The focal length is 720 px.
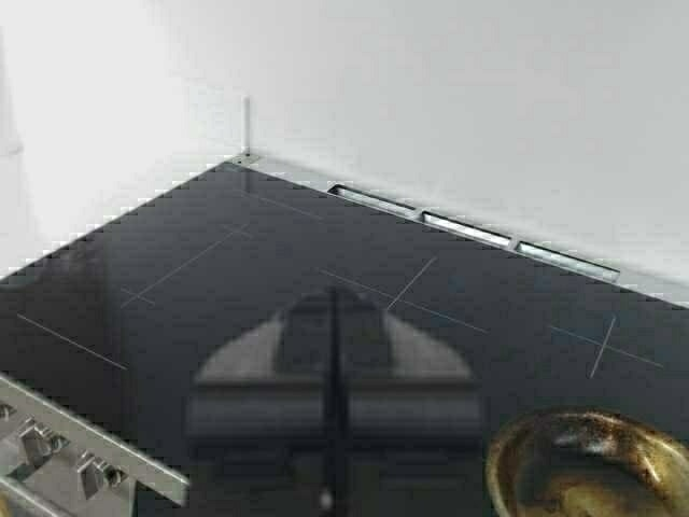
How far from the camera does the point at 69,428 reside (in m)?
0.649

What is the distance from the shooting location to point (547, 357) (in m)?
0.776

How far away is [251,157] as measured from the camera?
1096 mm

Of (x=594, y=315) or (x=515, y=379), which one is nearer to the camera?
(x=515, y=379)

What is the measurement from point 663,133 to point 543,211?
17.8cm

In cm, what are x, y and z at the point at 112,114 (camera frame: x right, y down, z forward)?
(-38.2, -27.5, 118.2)

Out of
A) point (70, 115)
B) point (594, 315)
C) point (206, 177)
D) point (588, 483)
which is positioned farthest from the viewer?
point (70, 115)

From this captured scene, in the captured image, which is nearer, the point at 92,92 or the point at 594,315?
the point at 594,315

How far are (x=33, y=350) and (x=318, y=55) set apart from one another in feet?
1.769

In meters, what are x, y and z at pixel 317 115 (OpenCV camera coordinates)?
(-0.041, -0.238, 1.032)

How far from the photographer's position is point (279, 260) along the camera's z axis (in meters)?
0.878

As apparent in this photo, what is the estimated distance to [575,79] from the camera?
2.826ft

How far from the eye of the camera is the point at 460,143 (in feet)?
3.159

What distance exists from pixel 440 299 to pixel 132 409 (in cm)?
37.1

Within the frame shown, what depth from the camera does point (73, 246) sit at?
2.837 feet

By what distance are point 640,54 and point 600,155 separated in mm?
128

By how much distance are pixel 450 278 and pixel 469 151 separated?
190 mm

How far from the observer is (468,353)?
770 mm

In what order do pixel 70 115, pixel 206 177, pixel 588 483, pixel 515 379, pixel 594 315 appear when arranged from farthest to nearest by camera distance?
pixel 70 115, pixel 206 177, pixel 594 315, pixel 515 379, pixel 588 483

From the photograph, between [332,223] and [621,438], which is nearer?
[621,438]

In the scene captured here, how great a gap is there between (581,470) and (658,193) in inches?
15.80

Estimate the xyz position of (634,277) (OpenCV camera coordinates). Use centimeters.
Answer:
(37.5, -0.6, 93.8)

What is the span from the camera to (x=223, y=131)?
1.104 meters
